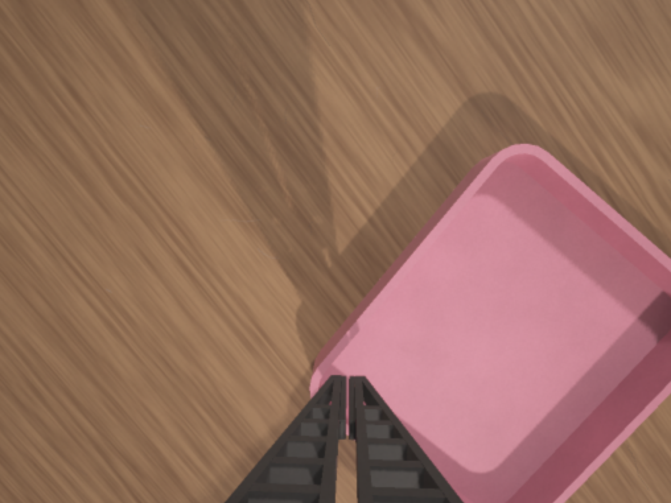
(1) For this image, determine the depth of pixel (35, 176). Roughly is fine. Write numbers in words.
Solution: fifteen centimetres
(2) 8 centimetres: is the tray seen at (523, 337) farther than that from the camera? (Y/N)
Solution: Y
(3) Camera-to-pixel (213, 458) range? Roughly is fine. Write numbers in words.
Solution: sixteen centimetres
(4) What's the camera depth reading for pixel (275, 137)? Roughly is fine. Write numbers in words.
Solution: fifteen centimetres
